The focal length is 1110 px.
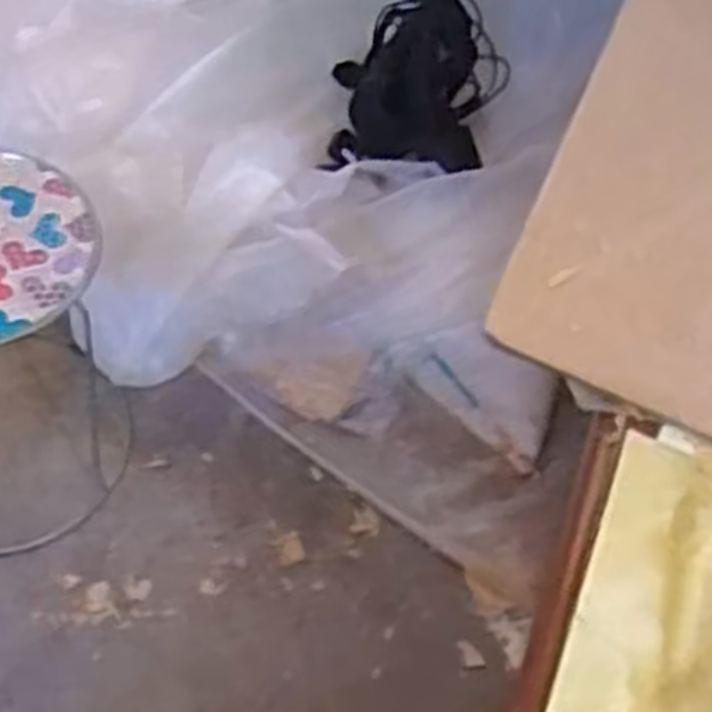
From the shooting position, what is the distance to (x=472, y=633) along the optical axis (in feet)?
4.599

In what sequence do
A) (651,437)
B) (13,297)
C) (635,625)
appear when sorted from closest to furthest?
1. (635,625)
2. (651,437)
3. (13,297)

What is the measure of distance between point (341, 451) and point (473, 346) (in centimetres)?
22.4

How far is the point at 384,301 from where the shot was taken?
150.5 cm

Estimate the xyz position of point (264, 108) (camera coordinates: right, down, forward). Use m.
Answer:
(-0.130, -0.358, 1.571)

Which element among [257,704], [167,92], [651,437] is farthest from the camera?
[167,92]

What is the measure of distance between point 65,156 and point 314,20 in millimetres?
420

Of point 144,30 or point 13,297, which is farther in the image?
point 144,30

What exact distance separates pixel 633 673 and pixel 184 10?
1.117 metres

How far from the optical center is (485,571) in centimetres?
145.3

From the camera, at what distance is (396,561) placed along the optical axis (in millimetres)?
1448

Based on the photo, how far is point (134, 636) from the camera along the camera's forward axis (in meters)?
1.347

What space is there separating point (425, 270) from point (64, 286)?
0.531 metres

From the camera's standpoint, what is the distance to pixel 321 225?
1.512 meters

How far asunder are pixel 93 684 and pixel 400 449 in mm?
484

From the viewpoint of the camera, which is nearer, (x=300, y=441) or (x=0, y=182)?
(x=0, y=182)

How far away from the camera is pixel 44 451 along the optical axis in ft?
4.752

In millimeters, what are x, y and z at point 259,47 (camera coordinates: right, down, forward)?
(-138, -449, 1567)

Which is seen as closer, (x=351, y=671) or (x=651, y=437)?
(x=651, y=437)

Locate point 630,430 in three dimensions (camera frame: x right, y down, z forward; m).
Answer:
(0.183, 0.045, 0.813)

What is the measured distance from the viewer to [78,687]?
1305 millimetres

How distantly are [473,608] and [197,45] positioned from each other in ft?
2.702

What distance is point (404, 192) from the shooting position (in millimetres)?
1537
